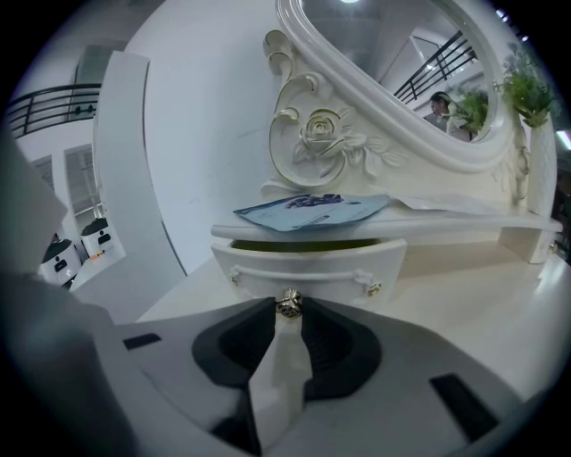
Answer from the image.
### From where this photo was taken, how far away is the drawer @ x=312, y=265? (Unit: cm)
That's 10.1 cm.

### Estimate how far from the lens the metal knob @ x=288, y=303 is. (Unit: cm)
I'd say 10.2 cm.

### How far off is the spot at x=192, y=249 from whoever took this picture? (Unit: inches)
Looks like 21.8 in.

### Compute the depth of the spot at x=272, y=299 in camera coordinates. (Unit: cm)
It's 9.8 cm away.

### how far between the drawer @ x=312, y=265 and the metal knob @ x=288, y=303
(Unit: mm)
I'd say 37 mm.

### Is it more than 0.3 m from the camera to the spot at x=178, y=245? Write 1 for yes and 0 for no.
1

